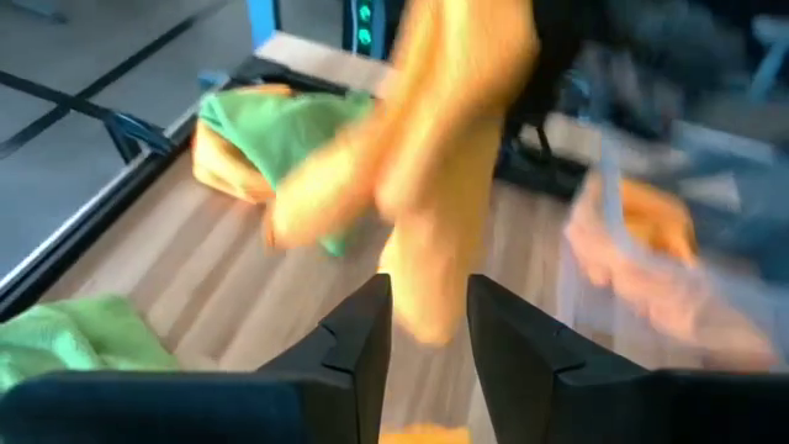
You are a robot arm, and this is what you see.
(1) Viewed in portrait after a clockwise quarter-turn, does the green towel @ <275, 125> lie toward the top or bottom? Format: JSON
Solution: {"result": "top"}
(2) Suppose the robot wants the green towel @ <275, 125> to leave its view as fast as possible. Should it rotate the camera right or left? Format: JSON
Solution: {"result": "right"}
